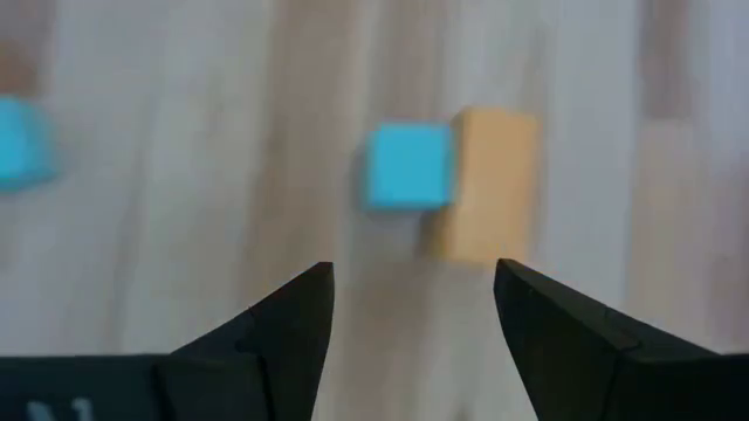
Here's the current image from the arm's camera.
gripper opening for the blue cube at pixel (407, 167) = 3 cm.
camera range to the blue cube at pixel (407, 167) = 14 cm.
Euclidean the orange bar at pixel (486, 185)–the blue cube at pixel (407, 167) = 3 cm.
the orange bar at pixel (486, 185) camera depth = 14 cm.
